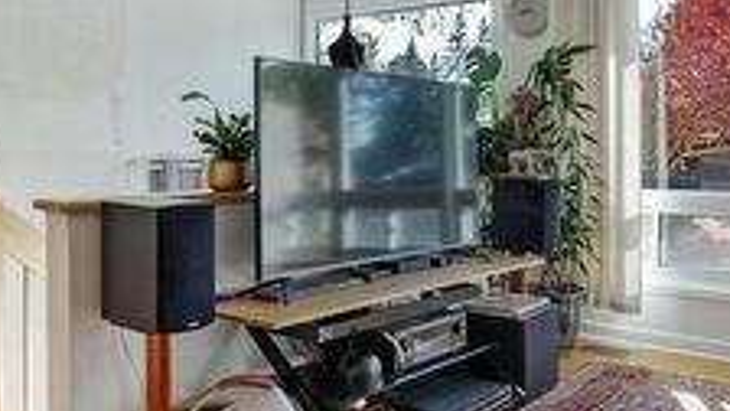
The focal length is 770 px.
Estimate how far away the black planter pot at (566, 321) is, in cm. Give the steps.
Edges: (562, 287), (574, 348)
Physical size: about 31.7 cm
Size in the image = sqrt((574 - 562)^2 + (348 - 287)^2) = 62 px
Depth = focal length * physical size / size in the image = 770 * 31.7 / 62 = 393.7 cm
